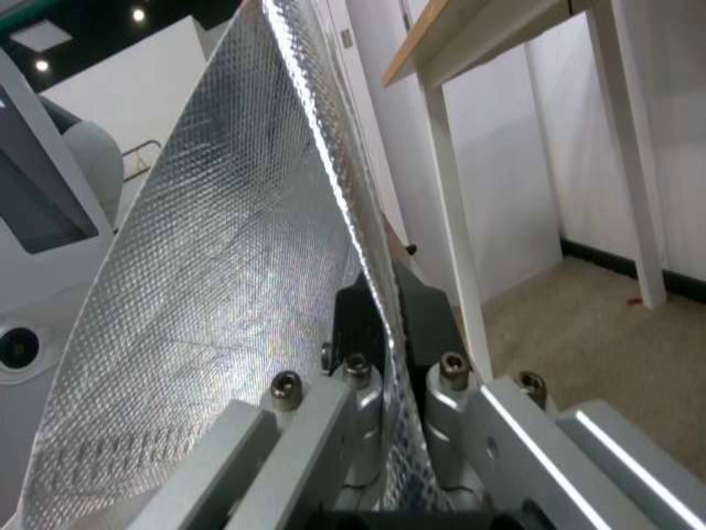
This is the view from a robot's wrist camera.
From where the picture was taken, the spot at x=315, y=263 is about 18.6 cm away.
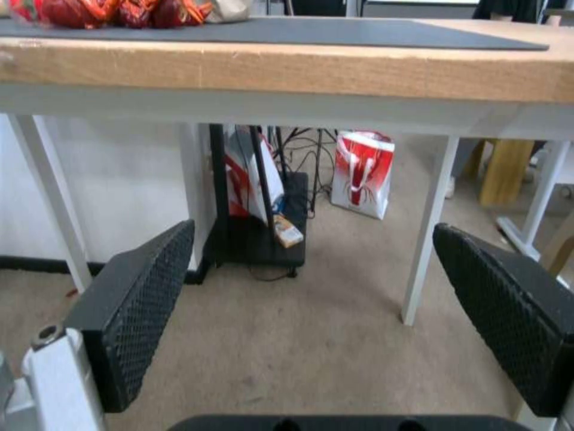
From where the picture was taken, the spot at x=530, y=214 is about 130.6 cm away.
